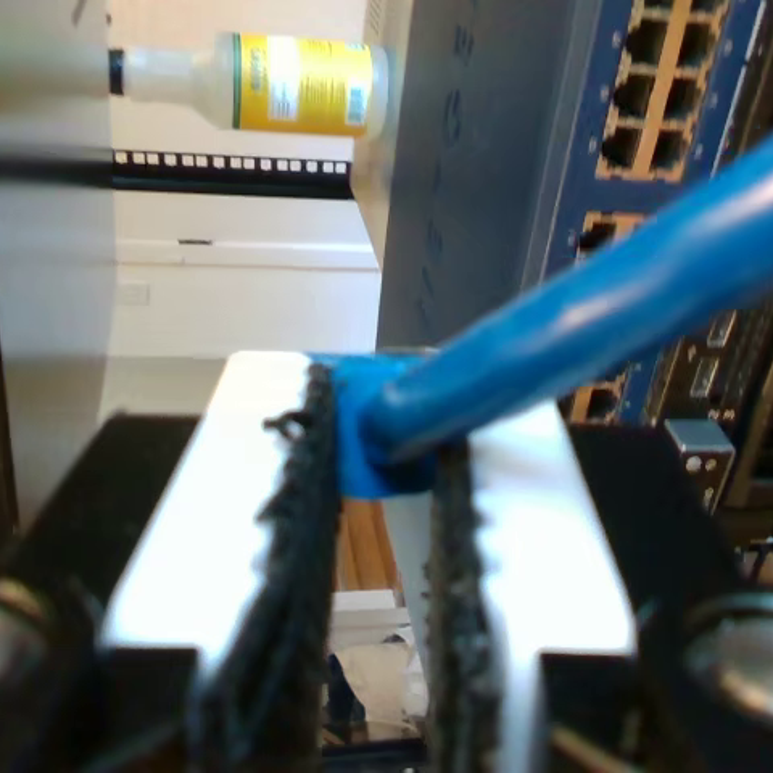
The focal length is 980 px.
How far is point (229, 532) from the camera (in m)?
0.08
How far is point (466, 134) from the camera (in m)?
0.36
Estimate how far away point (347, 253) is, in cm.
341.7
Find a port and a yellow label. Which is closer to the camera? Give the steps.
Port: pixel (633, 92), depth ≈ 26.2 cm
Yellow label: pixel (308, 87), depth ≈ 73.3 cm
Compare the depths: 26.2 < 73.3
Closer to the camera: port
